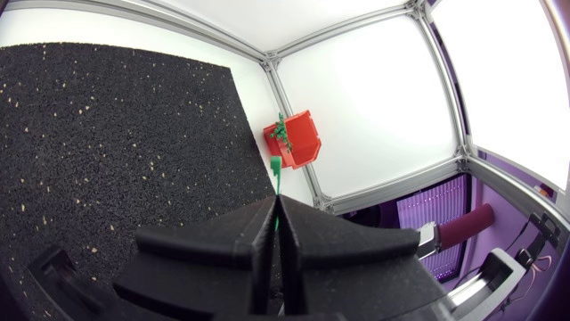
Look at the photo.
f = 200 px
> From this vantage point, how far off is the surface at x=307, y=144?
75.7 cm
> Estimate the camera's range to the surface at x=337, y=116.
82.7 cm
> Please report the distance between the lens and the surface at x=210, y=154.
35.3 cm
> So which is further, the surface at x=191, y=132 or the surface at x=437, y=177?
the surface at x=437, y=177
